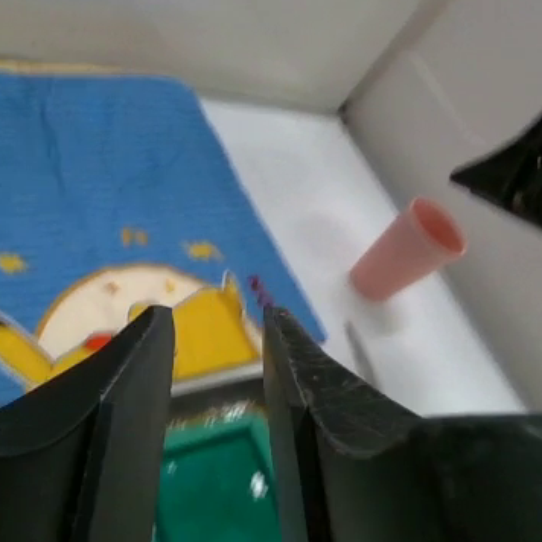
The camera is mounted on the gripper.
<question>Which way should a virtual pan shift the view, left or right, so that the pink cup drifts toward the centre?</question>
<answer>right</answer>
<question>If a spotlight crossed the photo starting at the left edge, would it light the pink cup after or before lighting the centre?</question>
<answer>after</answer>
